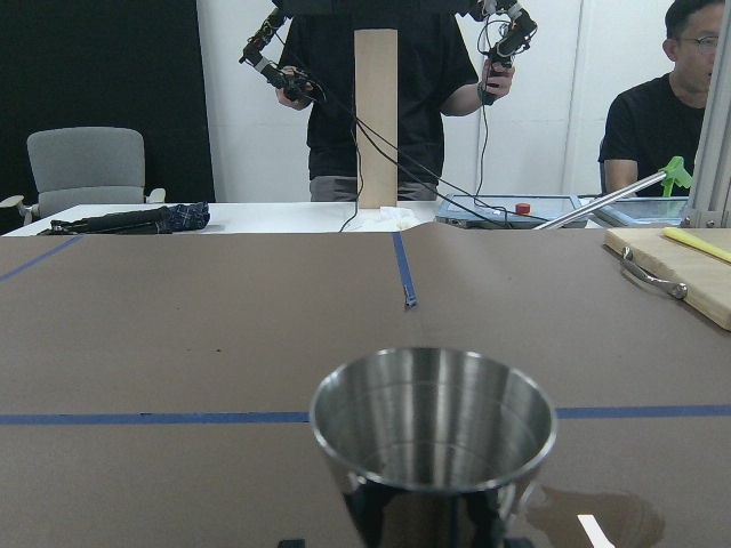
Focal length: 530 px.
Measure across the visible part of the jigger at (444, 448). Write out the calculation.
Real span ≈ 4.3 cm
Edge pixels: (321, 448), (551, 448)
Apparent span = 551 - 321 = 230 px
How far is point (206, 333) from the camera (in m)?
0.407
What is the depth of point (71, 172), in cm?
218.8
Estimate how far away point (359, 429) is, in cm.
12.6
